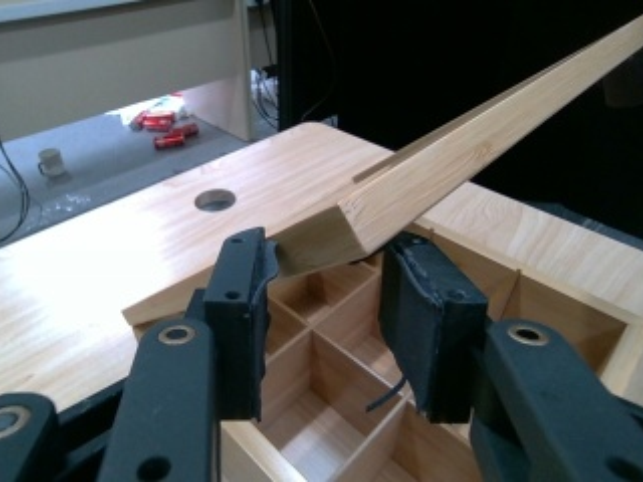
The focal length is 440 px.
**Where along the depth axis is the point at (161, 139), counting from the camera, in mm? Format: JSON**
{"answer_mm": 2054}

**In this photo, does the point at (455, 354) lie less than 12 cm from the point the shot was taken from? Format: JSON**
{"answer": true}

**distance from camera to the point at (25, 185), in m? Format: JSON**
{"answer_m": 1.650}

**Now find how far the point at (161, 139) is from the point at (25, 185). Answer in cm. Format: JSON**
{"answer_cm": 63.8}

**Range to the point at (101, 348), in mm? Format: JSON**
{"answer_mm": 338}

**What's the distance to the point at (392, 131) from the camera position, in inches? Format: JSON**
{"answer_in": 60.0}

